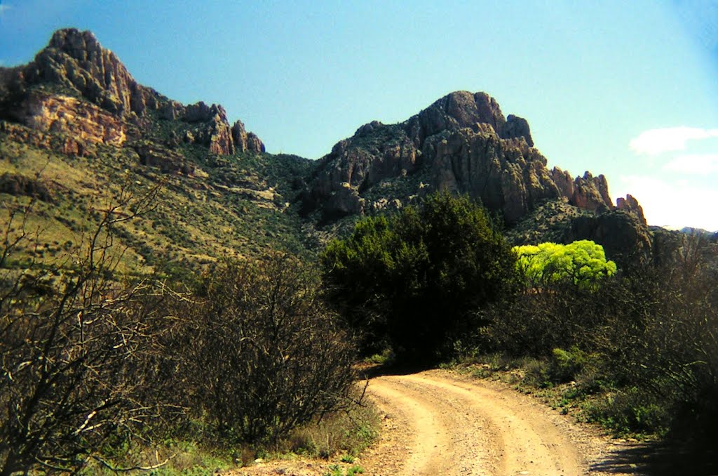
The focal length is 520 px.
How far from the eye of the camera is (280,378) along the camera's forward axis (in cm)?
959

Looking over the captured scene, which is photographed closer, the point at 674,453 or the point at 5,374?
the point at 5,374

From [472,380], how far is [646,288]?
646 centimetres

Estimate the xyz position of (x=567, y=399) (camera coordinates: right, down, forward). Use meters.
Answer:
(5.10, 3.95, 12.78)

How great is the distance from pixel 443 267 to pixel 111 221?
2024 centimetres

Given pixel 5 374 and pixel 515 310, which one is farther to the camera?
pixel 515 310

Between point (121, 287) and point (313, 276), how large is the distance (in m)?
14.5

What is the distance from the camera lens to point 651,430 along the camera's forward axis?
9398 millimetres

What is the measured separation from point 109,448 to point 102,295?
11.9ft

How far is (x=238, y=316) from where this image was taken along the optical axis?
32.6ft

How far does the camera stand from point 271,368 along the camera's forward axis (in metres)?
9.58

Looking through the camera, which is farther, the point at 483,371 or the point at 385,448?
the point at 483,371

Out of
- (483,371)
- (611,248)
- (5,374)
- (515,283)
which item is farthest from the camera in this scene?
(611,248)

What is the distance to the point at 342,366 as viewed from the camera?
37.9ft

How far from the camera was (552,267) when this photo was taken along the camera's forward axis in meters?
46.6

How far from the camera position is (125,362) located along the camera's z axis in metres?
6.83

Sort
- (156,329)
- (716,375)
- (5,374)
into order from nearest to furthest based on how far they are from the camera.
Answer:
(5,374) → (716,375) → (156,329)

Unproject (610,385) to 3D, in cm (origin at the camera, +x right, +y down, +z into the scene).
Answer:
(596, 350, 1241)

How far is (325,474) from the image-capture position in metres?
7.92

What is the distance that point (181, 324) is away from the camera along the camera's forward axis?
34.8ft

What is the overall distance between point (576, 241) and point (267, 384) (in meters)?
46.7

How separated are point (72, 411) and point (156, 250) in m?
51.6

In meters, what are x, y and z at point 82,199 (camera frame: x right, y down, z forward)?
(-27.31, -3.77, 51.66)
